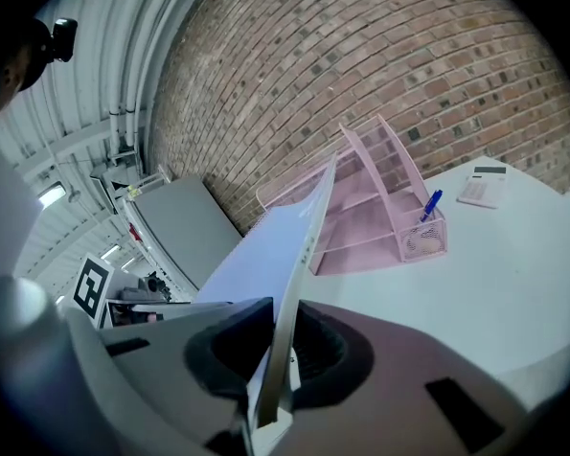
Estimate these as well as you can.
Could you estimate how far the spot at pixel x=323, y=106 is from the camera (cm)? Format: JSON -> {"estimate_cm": 46.4}
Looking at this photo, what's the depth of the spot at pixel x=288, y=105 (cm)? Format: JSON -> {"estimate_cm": 51.5}
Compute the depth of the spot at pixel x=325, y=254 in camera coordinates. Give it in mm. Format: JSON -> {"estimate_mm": 440}
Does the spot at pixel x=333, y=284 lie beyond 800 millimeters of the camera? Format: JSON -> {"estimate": false}
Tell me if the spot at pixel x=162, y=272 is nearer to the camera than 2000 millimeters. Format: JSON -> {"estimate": true}
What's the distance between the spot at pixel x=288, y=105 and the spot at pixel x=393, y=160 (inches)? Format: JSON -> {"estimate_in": 18.9}
